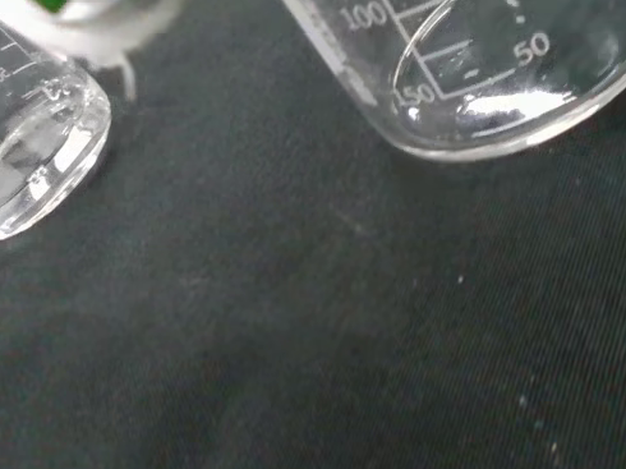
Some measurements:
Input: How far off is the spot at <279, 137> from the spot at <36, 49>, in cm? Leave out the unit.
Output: 8.6
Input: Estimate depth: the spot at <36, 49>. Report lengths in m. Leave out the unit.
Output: 0.227
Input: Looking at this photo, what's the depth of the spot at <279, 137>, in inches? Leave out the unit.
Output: 7.4
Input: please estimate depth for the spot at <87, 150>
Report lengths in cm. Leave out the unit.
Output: 23.2
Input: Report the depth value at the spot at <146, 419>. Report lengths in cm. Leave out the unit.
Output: 15.1
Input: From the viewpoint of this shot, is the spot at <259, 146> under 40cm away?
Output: Yes
